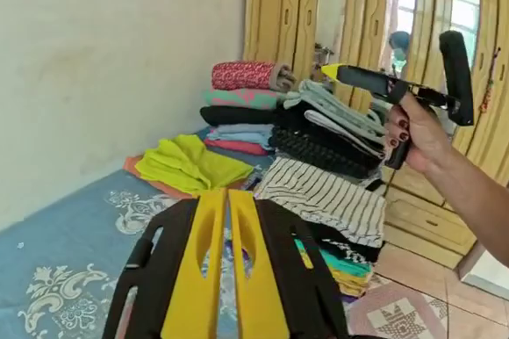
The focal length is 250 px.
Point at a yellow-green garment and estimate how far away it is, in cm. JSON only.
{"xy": [183, 162], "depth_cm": 93.0}
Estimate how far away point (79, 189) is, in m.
0.927
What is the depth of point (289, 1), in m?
1.160
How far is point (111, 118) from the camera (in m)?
0.967
